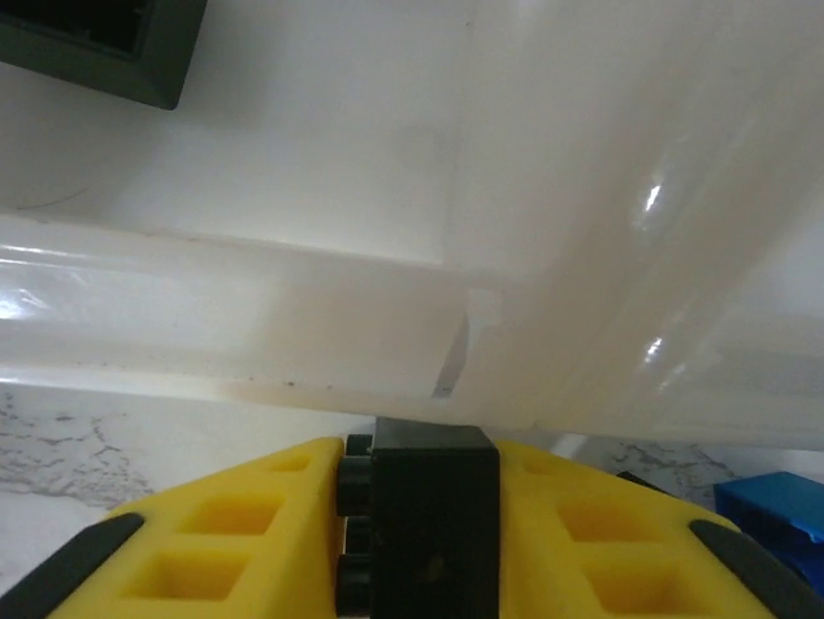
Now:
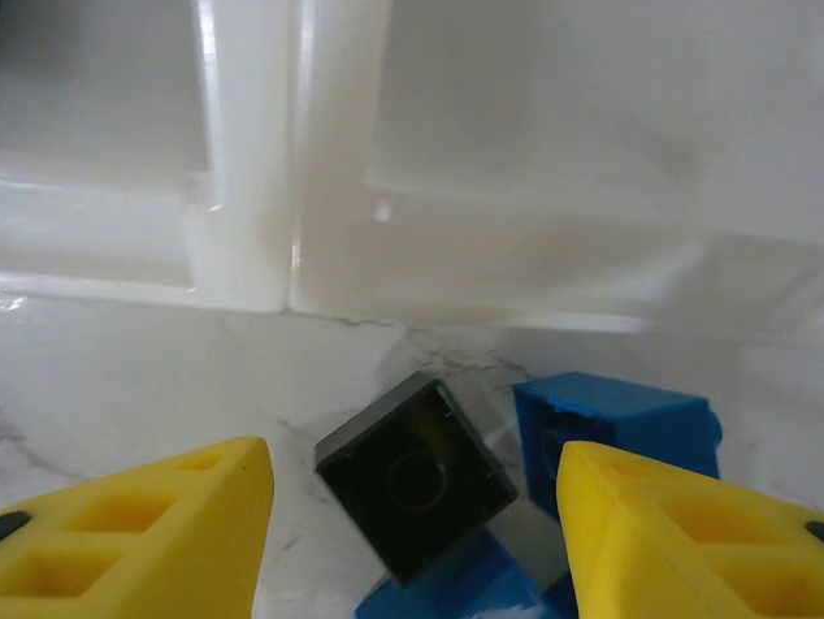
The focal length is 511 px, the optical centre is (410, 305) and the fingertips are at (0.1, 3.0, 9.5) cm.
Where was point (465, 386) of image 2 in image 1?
[663, 485]
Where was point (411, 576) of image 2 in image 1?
out of view
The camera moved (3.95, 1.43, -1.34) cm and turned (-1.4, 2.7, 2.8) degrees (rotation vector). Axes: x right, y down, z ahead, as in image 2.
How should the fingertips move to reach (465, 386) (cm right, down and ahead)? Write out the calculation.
In image 1: (663, 485)
Lens distortion: small
With the camera's turn undone = (663, 485) rotated by (1.4, -2.7, -2.8) degrees = (640, 456)
Shift in x = 640 − 465 = 175 px
Pixels from centre = 640 − 410 = 230 px
Depth = (focal length × move right − pixels from centre × move ahead) ÷ shift = (511 × 3.95 − 230 × (-1.34)) ÷ 175 = (2018.45 − (-308.2)) ÷ 175 = 2326.65 ÷ 175 = 13.3 cm
Right of the camera = (x − centre x) × depth ÷ focal length = (465 − 410) × 13.3 ÷ 511 = 1.4 cm
Down from the camera = (y − centre y) × depth ÷ focal length = (386 − 305) × 13.3 ÷ 511 = 2.1 cm
Offset = (right, down, depth) − fingertips = (1.4, 2.1, 13.3) − (0.1, 3.0, 9.5) = (1.3, -0.9, 3.8) cm
If I closed now, would that point be between the fingertips? no
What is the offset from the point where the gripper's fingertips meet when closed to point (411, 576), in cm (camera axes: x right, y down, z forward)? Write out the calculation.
In image 1: out of view, so can't triangulate
Depth by eye ≈ 10.3 cm
Right of the camera = (x − centre x) × depth ÷ focal length = (411 − 410) × 10.3 ÷ 511 = 0.0 cm
Down from the camera = (y − centre y) × depth ÷ focal length = (576 − 305) × 10.3 ÷ 511 = 5.5 cm
Offset = (right, down, depth) − fingertips = (0.0, 5.5, 10.3) − (0.1, 3.0, 9.5) = (-0.1, 2.5, 0.8) cm
If I closed now, would that point be between the fingertips? no
